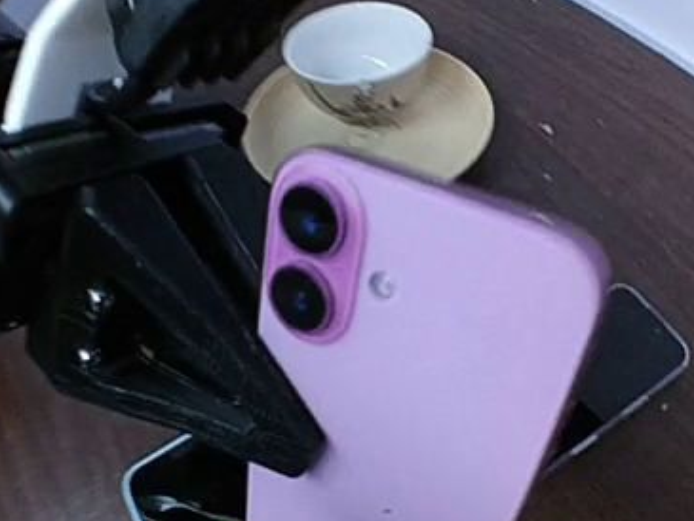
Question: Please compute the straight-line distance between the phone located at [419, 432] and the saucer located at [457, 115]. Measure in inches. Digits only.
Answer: 17

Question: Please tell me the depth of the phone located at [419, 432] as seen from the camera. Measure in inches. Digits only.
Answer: 5

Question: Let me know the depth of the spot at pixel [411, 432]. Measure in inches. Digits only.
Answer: 5

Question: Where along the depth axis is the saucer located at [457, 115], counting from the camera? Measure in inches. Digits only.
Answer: 20

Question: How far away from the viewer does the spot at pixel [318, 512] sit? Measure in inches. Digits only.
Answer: 6

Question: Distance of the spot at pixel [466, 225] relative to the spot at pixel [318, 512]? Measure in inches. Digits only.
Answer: 3

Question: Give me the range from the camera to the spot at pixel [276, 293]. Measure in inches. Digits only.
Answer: 5

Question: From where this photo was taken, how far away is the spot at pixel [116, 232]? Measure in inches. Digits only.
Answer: 5

